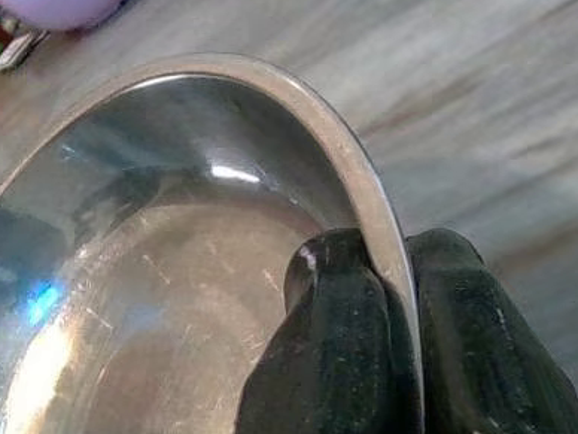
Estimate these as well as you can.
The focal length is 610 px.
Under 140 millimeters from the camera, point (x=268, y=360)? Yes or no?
yes
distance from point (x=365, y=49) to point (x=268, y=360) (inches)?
6.0 inches
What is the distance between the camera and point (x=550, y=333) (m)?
0.109 meters
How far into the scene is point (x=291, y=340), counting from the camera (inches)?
2.7 inches
